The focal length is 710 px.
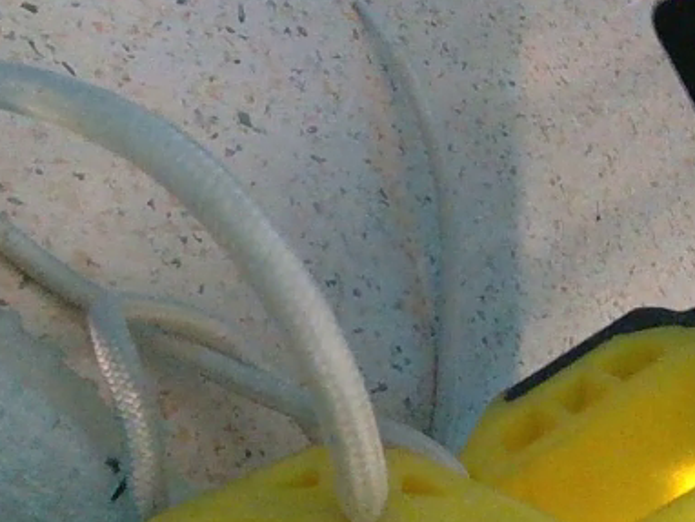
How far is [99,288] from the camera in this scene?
0.128 m

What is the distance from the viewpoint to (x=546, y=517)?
7.3 centimetres

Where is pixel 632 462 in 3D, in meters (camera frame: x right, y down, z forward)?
(0.049, 0.035, 0.123)

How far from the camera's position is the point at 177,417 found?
132 mm

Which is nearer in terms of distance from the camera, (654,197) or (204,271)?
(204,271)

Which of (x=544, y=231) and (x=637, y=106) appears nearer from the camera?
(x=544, y=231)

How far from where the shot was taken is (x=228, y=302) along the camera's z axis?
145 mm

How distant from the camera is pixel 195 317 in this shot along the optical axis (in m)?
0.137

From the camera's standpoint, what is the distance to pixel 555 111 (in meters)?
0.251

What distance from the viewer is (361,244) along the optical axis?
0.173 meters

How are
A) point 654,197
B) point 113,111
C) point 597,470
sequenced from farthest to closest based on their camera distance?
point 654,197
point 597,470
point 113,111

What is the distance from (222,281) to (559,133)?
0.152 meters

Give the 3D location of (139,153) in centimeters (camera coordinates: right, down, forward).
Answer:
(-1.8, -0.9, 6.0)

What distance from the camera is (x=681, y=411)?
0.407ft

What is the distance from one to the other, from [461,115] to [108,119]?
16.6 cm

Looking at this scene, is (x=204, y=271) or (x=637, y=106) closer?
(x=204, y=271)

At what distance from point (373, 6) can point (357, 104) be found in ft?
0.116

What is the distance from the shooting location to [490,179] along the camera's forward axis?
8.46 inches

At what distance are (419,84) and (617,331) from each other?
0.317ft

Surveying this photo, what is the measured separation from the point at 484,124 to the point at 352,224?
72 mm

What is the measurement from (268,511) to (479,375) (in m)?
0.122

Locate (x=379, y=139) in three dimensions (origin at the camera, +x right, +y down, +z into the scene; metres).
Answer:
(0.008, -0.032, 0.187)

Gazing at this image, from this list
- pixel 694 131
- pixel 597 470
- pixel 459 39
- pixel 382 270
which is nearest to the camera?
pixel 597 470
